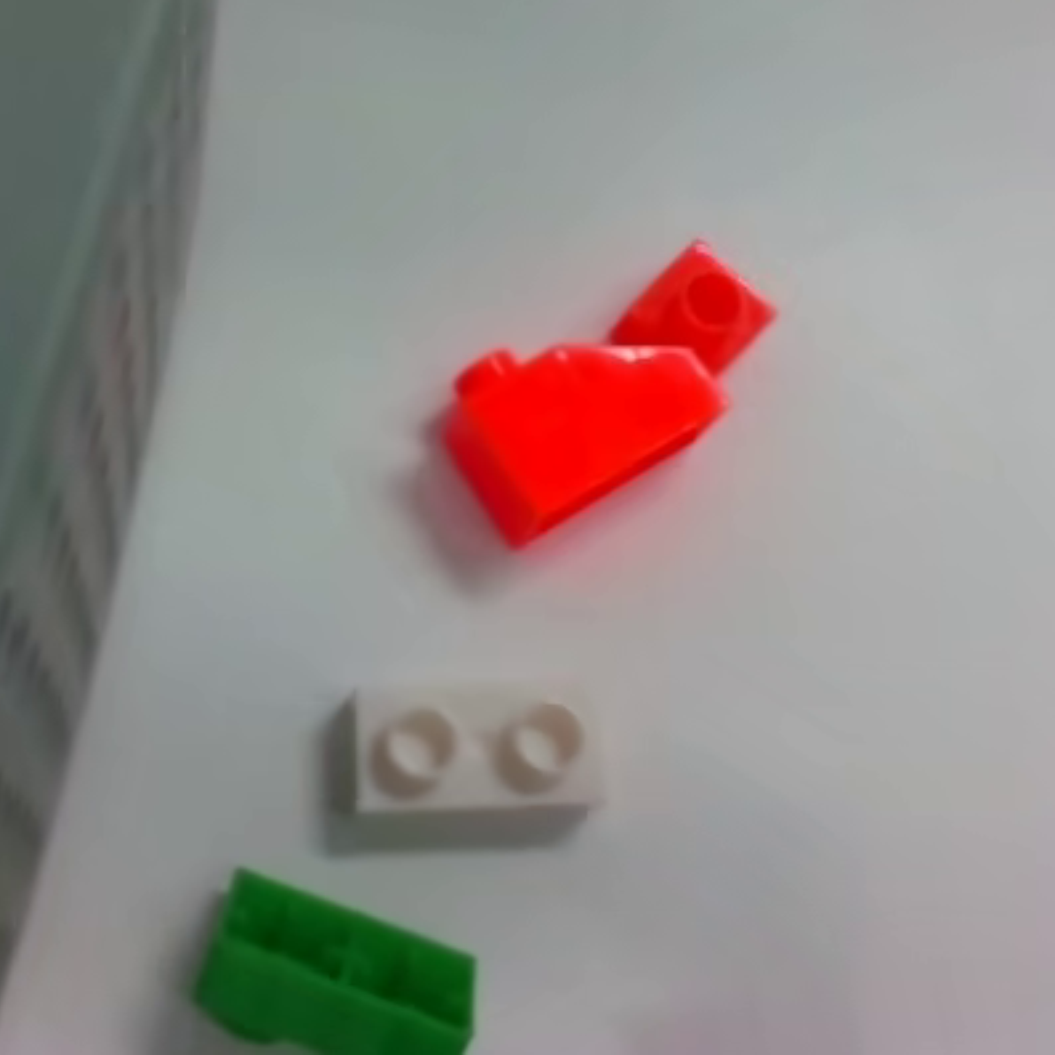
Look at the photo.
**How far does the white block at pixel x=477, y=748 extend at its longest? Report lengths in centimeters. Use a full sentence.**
Physically, the white block at pixel x=477, y=748 is about 3.0 centimeters in length.

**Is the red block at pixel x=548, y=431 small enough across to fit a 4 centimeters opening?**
Yes.

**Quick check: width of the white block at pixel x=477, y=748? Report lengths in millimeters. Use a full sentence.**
In reality, the white block at pixel x=477, y=748 is 15 millimeters wide.

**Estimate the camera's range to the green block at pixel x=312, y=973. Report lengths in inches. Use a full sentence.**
The distance between the lens and the green block at pixel x=312, y=973 is 7.5 inches.

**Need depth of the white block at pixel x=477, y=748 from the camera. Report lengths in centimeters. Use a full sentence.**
Relative to the camera, the white block at pixel x=477, y=748 sits at a depth of 20.1 centimeters.

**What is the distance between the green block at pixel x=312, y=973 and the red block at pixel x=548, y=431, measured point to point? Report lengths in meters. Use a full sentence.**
The vector from the green block at pixel x=312, y=973 to the red block at pixel x=548, y=431 has a length of 0.074 meters.

